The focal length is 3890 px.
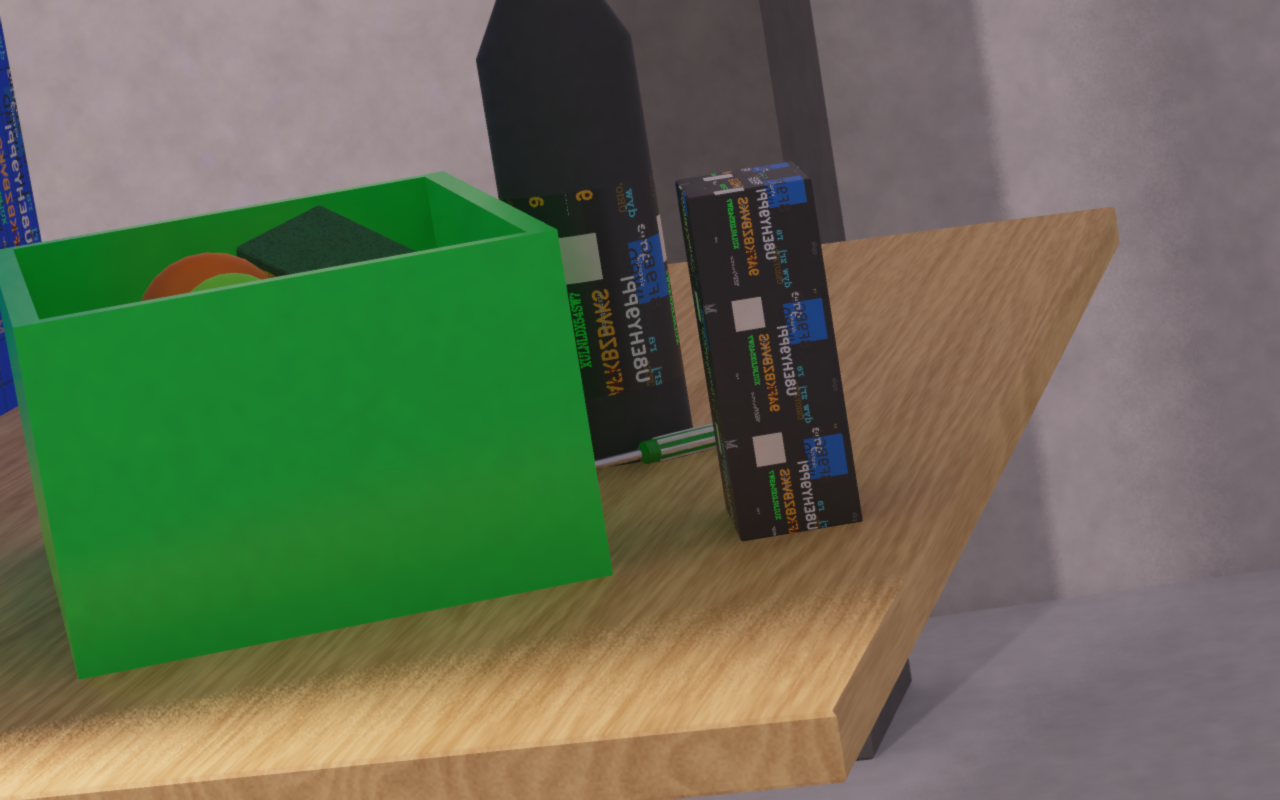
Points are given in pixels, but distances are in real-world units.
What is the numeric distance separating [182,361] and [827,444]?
1.045 ft

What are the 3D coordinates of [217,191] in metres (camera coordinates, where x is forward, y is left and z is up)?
(5.512, 0.599, 0.296)

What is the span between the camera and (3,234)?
3015mm

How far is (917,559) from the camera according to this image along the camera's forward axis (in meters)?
1.806

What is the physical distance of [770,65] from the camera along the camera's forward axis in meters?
4.715

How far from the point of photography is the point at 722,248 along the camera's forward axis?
188.3 centimetres

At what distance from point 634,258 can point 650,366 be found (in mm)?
61

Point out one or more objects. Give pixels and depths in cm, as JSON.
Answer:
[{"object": "box", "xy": [769, 350], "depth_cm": 189.2}]

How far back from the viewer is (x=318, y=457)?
184.1 centimetres

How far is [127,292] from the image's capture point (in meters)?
2.180

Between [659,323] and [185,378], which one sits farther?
[659,323]

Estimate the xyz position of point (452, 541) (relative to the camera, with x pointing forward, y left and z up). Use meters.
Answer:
(1.859, 0.090, -0.068)

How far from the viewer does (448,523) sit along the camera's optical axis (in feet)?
6.094

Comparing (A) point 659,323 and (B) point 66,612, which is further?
(A) point 659,323

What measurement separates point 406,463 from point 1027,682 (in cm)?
333.2

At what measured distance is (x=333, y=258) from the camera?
6.780 feet

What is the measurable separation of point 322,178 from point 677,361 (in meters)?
3.362

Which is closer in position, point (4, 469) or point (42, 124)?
point (4, 469)
